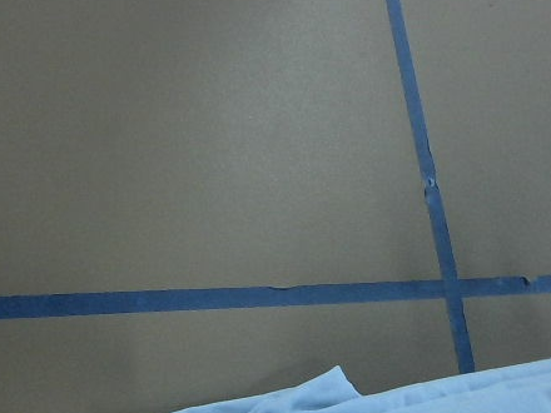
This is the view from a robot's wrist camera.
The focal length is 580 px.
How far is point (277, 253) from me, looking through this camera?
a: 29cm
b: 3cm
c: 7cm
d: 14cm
a

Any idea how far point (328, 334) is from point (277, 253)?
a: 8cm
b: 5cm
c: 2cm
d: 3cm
b

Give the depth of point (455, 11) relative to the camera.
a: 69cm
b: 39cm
b

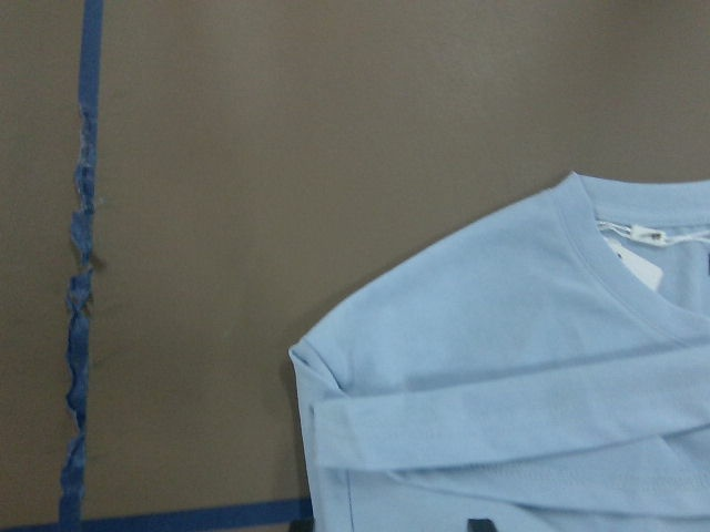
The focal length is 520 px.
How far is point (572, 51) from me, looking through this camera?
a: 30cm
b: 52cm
a

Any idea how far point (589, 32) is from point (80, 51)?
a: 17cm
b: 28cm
b

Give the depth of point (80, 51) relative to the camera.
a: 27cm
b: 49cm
a

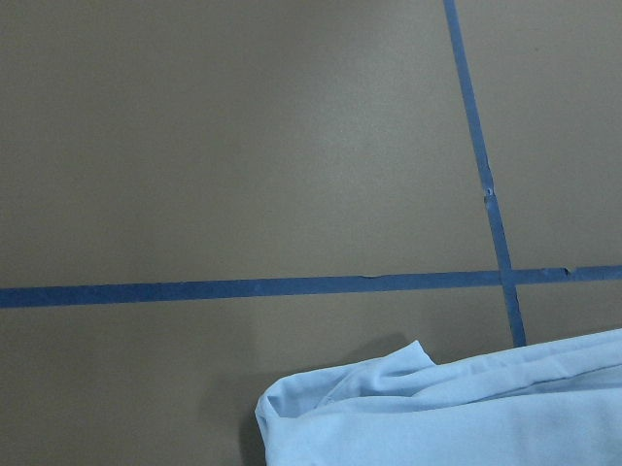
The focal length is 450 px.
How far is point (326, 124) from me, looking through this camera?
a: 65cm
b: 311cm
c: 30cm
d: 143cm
c

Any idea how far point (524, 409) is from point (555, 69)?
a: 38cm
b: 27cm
b

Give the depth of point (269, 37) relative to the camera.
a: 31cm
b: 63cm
a

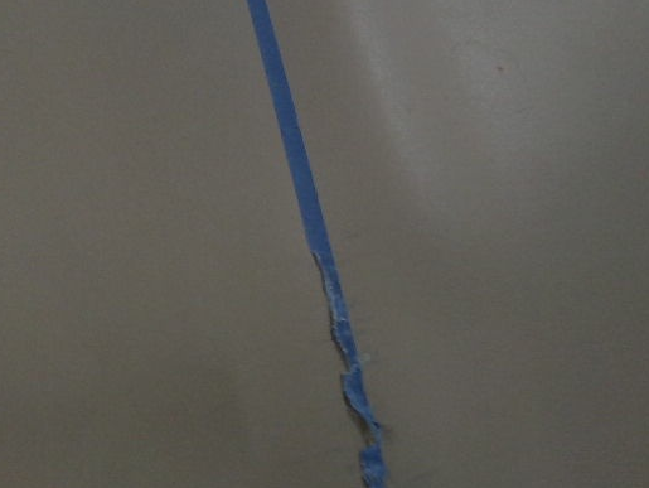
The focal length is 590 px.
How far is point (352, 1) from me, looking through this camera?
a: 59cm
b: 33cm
b

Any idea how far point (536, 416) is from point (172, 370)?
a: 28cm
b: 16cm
b

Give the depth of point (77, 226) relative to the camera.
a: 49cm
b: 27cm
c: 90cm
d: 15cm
b

